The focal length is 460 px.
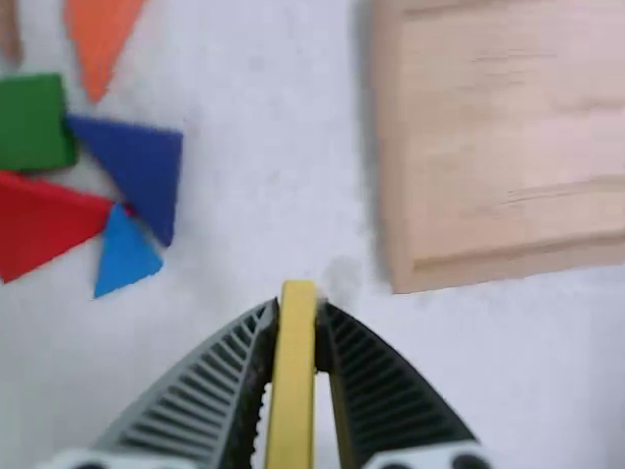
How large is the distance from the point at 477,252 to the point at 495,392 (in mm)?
71

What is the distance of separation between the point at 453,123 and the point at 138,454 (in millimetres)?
165

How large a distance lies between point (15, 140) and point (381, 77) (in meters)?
0.152

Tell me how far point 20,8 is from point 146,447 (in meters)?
0.187

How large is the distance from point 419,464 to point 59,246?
182mm

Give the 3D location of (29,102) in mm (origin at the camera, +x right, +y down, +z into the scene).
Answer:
(-114, -53, 185)

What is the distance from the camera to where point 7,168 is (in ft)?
0.632

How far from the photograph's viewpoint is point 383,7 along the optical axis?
178 mm

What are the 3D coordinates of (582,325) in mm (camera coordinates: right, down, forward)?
(123, 41, 210)

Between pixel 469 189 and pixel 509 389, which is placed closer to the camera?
pixel 469 189

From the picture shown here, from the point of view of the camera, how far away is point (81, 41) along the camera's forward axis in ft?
0.585

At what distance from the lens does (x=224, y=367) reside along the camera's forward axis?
0.097 m

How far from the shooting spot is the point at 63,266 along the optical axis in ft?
0.696

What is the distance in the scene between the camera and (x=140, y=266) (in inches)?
7.92

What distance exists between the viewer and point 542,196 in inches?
7.73

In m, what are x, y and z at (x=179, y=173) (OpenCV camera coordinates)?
(-0.056, -0.026, 0.193)

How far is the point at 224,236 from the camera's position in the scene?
0.206 metres

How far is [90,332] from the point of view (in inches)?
8.67

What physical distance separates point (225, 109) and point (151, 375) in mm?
133

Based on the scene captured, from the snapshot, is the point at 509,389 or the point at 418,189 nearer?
the point at 418,189

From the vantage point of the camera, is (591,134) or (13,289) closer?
(591,134)
